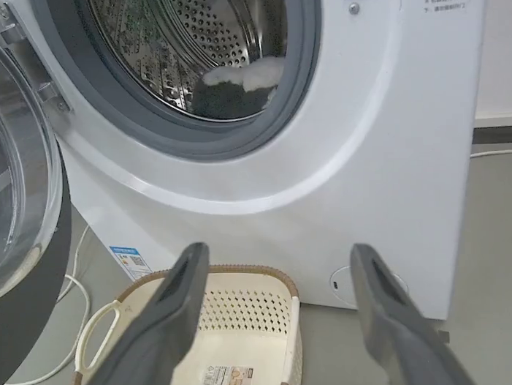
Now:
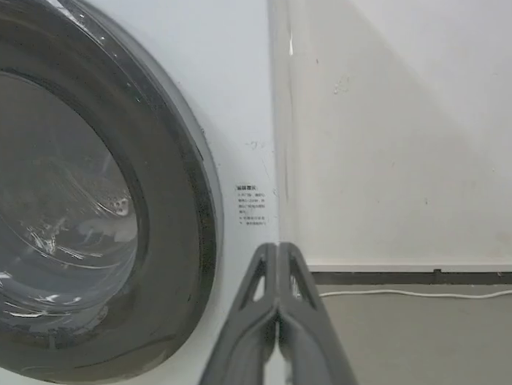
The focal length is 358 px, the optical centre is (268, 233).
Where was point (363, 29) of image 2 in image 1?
out of view
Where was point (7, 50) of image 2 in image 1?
out of view
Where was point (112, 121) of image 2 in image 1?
out of view
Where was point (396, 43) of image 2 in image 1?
out of view
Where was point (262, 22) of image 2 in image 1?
out of view
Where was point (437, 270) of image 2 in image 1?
out of view
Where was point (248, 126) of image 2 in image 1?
out of view
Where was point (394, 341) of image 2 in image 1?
out of view
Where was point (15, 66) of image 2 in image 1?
out of view
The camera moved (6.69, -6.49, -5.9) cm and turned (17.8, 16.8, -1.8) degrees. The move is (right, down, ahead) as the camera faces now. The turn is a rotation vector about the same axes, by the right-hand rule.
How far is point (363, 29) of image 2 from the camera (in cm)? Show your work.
Same point in image 1: out of view, so can't triangulate
Depth: about 77.8 cm
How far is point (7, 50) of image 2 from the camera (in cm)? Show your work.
Same point in image 1: out of view, so can't triangulate
Depth: about 31.9 cm
